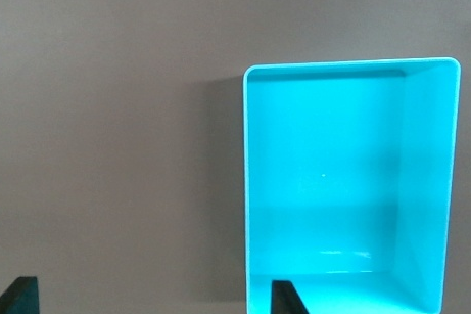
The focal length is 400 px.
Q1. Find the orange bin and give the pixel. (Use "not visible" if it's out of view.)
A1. not visible

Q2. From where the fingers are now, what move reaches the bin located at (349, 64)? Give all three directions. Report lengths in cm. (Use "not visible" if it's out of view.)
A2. 19.7 centimetres to the right, 11.3 centimetres up, 28.5 centimetres forward

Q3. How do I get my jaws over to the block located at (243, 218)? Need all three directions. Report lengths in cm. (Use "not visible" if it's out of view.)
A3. not visible

